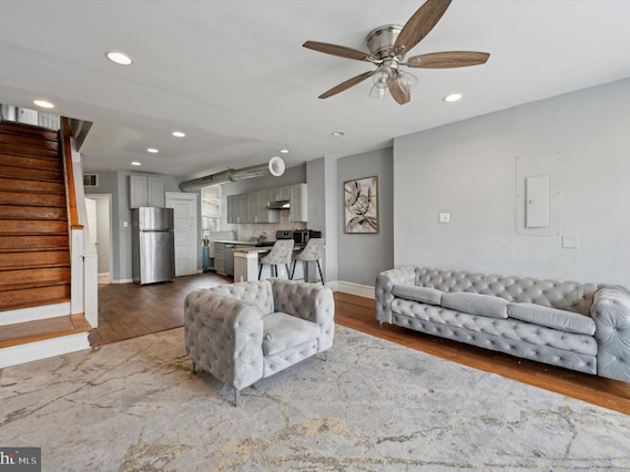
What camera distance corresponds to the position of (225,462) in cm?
159

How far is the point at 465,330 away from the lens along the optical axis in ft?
9.41

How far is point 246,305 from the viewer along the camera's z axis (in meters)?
2.13

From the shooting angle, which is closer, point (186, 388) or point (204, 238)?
point (186, 388)

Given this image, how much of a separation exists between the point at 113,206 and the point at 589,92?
26.8 feet

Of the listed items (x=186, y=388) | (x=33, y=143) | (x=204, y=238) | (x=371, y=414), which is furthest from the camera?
(x=204, y=238)

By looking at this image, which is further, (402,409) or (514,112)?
(514,112)

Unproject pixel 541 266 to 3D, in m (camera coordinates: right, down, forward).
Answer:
(2.43, 0.33, 3.10)

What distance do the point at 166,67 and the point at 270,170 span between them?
2.95 m

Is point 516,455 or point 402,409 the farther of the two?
point 402,409

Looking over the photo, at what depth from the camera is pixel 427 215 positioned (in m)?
4.02

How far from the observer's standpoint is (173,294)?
5.52 metres

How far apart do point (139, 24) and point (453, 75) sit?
2380mm

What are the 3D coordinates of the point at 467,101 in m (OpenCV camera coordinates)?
(1.60, -1.41, 3.04)

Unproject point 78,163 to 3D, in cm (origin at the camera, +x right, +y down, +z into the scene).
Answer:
(-363, -112, 457)

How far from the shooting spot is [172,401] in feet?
7.07

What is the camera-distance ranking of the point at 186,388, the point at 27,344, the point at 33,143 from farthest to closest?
1. the point at 33,143
2. the point at 27,344
3. the point at 186,388

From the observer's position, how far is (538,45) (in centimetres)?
209

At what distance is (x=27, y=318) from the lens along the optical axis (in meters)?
3.27

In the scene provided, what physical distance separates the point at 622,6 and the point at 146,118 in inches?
164

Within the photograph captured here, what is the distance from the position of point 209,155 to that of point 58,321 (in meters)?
3.38

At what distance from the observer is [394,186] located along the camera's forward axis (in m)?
4.38

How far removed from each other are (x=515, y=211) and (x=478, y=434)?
2.46m
